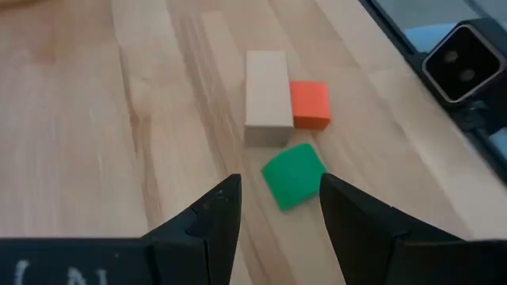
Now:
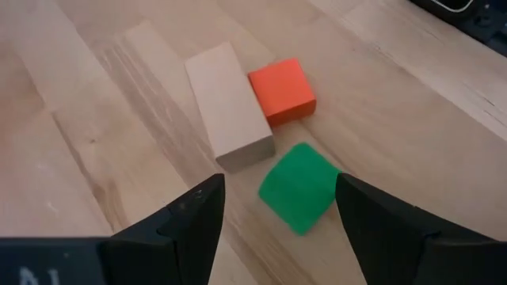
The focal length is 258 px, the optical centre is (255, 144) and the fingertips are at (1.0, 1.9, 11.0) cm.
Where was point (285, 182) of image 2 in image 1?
[283, 168]
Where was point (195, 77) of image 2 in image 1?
[252, 65]
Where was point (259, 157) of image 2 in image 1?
[273, 143]
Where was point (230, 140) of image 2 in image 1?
[263, 117]
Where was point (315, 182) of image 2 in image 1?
[305, 175]
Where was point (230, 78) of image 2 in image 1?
[278, 76]
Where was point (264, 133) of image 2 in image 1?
[288, 123]
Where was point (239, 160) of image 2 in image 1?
[259, 137]
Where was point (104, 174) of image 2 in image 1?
[143, 107]
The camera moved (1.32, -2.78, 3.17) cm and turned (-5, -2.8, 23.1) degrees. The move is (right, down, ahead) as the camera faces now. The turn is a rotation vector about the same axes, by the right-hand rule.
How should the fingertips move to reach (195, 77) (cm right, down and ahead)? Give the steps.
In image 1: (252, 65)
Lens distortion: small
With the camera's turn undone = (252, 65) rotated by (5, 2.8, -23.1) degrees = (228, 46)
Parallax in x = 228 − 195 = 33 px
Pixels from centre = 228 − 255 = -27 px
Depth = (focal length × move right − pixels from centre × move ahead) ÷ parallax = (258 × 1.32 − (-27) × 3.17) ÷ 33 = (340.56 − (-85.59)) ÷ 33 = 426.15 ÷ 33 = 12.9 cm
Right of the camera = (x − centre x) × depth ÷ focal length = (195 − 255) × 12.9 ÷ 258 = -3.0 cm
Down from the camera = (y − centre y) × depth ÷ focal length = (77 − 144) × 12.9 ÷ 258 = -3.4 cm
Offset = (right, down, depth) − fingertips = (-3.0, -3.4, 12.9) − (1.0, 1.9, 11.0) = (-4.0, -5.3, 1.9) cm
Would the fingertips close on that exact spot? no
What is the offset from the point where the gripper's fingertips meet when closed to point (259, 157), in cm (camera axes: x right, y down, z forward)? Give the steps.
In image 1: (273, 143)
Lens distortion: small
With the camera's turn undone = (273, 143) rotated by (5, 2.8, -23.1) degrees = (279, 111)
Parallax in y = 111 − 157 = -46 px
Pixels from centre = 111 − 144 = -33 px
Depth = (focal length × move down − pixels from centre × move ahead) ÷ parallax = (258 × (-2.78) − (-33) × 3.17) ÷ (-46) = (-717.24 − (-104.61)) ÷ (-46) = -612.63 ÷ (-46) = 13.3 cm
Right of the camera = (x − centre x) × depth ÷ focal length = (259 − 255) × 13.3 ÷ 258 = 0.2 cm
Down from the camera = (y − centre y) × depth ÷ focal length = (157 − 144) × 13.3 ÷ 258 = 0.7 cm
Offset = (right, down, depth) − fingertips = (0.2, 0.7, 13.3) − (1.0, 1.9, 11.0) = (-0.8, -1.2, 2.3) cm
Would the fingertips close on that exact spot? no
